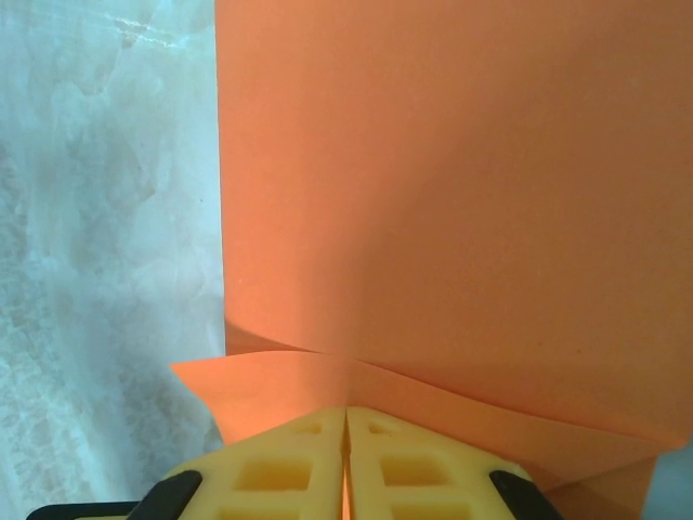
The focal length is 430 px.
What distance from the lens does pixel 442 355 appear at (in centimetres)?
7.7

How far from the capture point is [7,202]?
0.23 metres

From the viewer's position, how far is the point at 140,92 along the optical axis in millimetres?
126

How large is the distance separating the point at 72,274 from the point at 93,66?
9.2cm

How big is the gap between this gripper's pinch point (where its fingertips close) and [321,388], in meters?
0.01

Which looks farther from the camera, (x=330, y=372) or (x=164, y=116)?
(x=164, y=116)

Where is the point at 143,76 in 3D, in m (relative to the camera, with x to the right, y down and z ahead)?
(-0.060, -0.055, 0.124)

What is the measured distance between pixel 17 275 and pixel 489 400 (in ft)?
0.90

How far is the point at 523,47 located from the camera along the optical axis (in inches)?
2.39

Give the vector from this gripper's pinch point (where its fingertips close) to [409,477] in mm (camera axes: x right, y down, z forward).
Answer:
(10, 1, -22)

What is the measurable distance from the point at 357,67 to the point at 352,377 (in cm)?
6.1

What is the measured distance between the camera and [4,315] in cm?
27.5

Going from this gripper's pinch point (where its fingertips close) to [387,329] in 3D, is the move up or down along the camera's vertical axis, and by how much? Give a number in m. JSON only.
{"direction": "up", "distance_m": 0.023}

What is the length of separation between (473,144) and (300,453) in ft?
0.19

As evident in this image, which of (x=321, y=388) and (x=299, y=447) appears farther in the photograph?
(x=321, y=388)

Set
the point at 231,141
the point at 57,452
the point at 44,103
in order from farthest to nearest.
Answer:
the point at 57,452 > the point at 44,103 > the point at 231,141

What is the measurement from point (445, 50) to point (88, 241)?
159 millimetres

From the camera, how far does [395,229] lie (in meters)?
0.08

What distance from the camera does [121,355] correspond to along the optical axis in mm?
168

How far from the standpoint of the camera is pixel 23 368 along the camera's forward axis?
0.887ft

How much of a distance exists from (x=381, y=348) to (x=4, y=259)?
270mm

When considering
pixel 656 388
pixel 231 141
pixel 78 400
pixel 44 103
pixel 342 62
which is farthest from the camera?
pixel 78 400

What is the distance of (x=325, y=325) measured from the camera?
0.305ft

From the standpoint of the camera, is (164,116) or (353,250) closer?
(353,250)

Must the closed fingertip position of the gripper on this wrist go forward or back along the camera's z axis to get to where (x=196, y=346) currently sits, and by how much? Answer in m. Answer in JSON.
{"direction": "forward", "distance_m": 0.038}

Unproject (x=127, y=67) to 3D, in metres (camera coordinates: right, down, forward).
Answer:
(-0.067, -0.060, 0.128)

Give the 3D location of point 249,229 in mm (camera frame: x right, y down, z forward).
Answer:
(-24, -9, 104)
